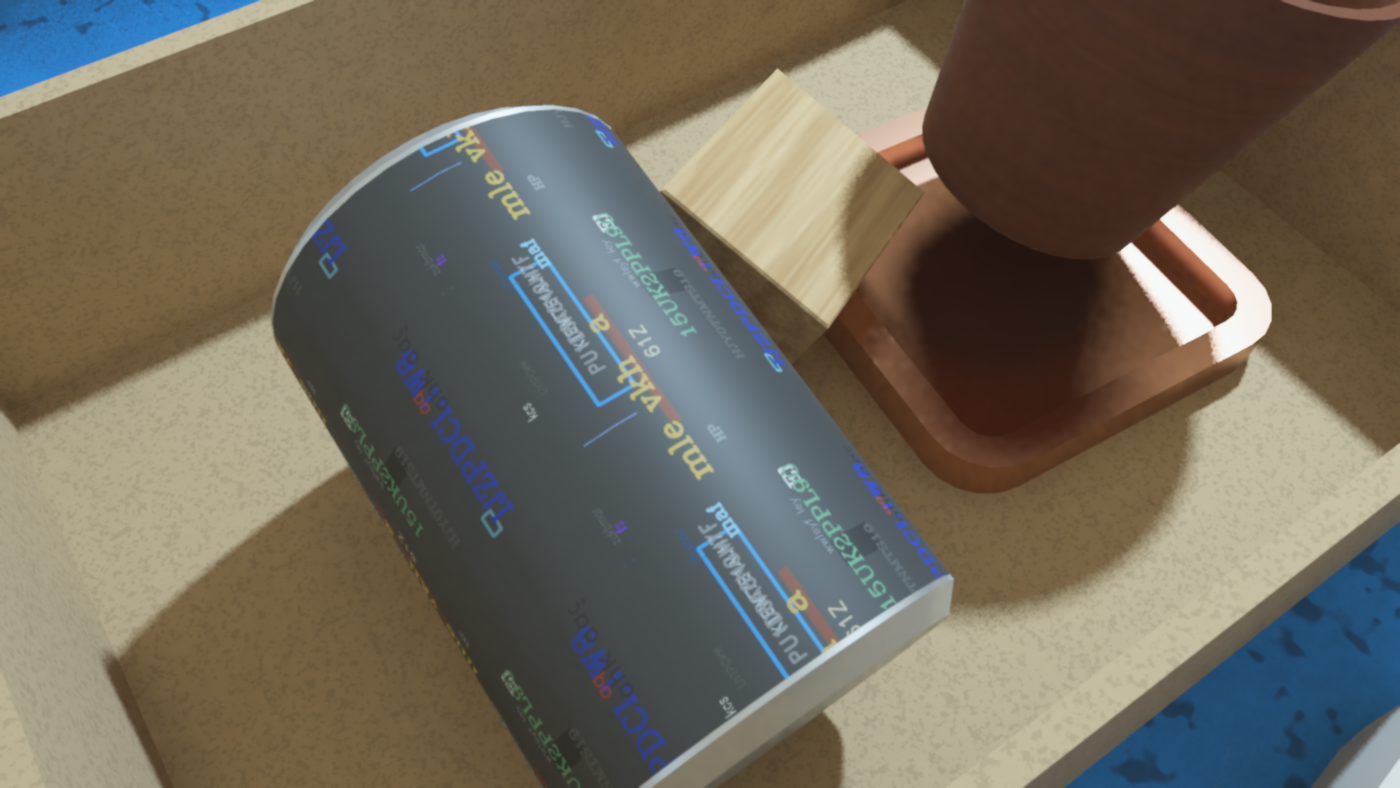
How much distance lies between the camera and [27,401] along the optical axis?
0.27 m

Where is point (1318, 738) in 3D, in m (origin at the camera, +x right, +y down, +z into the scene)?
(0.122, 0.068, 0.233)

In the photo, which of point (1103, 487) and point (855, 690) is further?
point (1103, 487)

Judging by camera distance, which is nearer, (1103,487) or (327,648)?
(327,648)

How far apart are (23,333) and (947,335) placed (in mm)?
205

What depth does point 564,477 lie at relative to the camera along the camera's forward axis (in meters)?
0.17

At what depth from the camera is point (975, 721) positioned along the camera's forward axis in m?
0.23

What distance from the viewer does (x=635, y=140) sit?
0.32 meters

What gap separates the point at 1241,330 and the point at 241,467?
227 mm

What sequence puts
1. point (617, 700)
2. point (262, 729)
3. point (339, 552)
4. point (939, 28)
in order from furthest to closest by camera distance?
1. point (939, 28)
2. point (339, 552)
3. point (262, 729)
4. point (617, 700)

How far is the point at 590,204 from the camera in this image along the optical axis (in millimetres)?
190

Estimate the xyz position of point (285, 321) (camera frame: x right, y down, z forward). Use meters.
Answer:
(-0.070, -0.012, 0.198)

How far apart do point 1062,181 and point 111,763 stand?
205 mm

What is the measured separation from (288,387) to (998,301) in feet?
0.55

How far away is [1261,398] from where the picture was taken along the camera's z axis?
0.902 ft

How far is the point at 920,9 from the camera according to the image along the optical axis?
350 millimetres

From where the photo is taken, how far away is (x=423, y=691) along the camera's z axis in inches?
9.12
